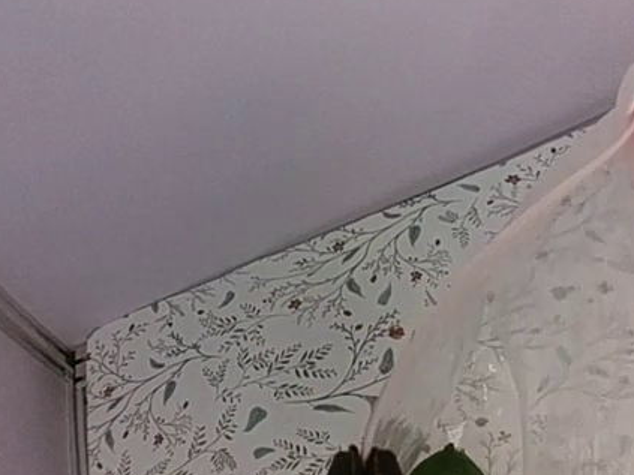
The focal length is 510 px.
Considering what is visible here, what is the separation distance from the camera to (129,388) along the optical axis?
0.579 meters

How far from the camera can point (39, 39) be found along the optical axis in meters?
0.398

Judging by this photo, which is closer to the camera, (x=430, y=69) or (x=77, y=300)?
(x=430, y=69)

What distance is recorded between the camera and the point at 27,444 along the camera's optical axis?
0.515 meters

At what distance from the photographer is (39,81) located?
0.424 m

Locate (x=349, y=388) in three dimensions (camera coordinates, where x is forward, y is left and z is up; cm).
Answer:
(50.3, -3.2, -15.4)

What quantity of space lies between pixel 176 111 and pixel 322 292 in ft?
0.857

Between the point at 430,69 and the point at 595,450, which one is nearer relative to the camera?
the point at 595,450

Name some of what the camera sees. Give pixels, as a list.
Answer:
- bag (592, 369)

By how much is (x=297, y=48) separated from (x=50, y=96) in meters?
0.250

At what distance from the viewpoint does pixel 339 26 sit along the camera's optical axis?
1.572 ft

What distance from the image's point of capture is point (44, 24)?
390 mm

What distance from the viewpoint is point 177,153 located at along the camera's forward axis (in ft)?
1.719

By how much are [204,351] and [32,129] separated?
0.313 metres

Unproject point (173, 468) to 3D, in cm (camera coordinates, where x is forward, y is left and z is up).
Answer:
(49.7, 15.7, -24.6)

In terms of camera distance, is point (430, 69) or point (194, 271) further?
point (194, 271)

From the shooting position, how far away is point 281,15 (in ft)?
1.492

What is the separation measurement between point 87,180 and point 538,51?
54.9 cm
